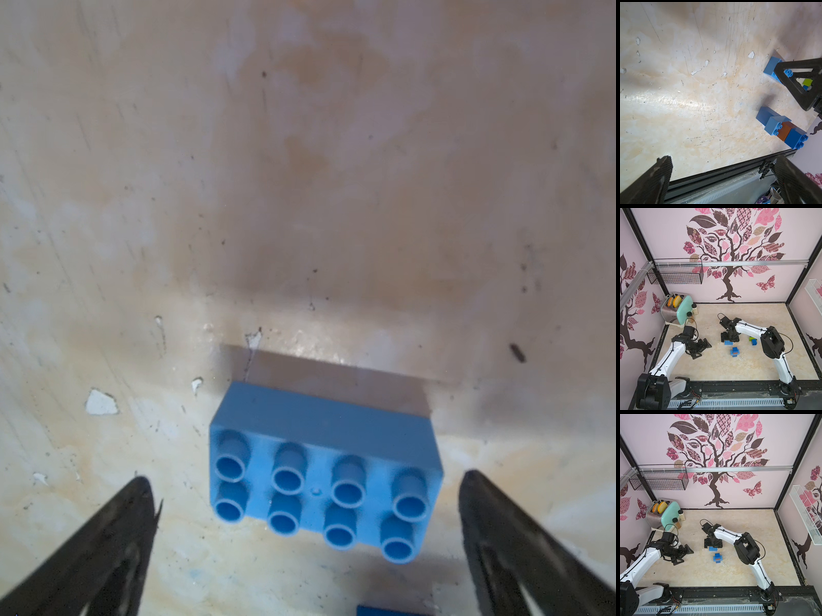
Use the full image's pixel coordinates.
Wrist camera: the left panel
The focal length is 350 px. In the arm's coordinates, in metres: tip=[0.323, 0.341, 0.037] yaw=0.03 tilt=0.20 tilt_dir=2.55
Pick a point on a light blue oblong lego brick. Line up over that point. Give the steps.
Light blue oblong lego brick: at (324, 474)
Where the gripper would land: (307, 490)
Error right in the image ≈ 0.004 m
Error up in the image ≈ 0.005 m
Image right, in the arm's axes = (cos(yaw), sin(yaw)) = (cos(0.03), sin(0.03)) = (1.000, 0.030)
Image up, in the arm's axes = (-sin(yaw), cos(yaw)) = (-0.030, 1.000)
Move = error right · image right + error up · image up = 0.004 · (1.000, 0.030) + 0.005 · (-0.030, 1.000) = (0.004, 0.005) m
Target = tip + move = (0.323, 0.341) + (0.004, 0.005) = (0.327, 0.346) m
Length of the move = √(0.004² + 0.005²) = 0.006 m
Lined up already (within 0.02 m)? 0.006 < 0.02, so yes
